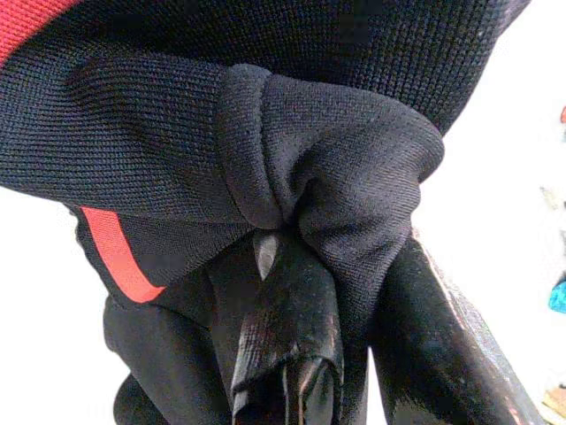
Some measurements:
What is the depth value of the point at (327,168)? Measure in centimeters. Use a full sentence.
The estimated depth of the point at (327,168) from the camera is 6.2 cm.
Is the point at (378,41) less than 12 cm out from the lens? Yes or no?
Yes
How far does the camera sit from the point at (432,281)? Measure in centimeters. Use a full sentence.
Measured from the camera, the point at (432,281) is 6.1 cm away.
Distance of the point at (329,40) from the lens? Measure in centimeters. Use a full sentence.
The point at (329,40) is at a depth of 6.9 cm.
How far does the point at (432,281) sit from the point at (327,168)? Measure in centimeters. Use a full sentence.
As the crow flies, the point at (327,168) to the point at (432,281) is 2.6 cm.
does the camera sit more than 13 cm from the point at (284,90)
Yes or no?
No
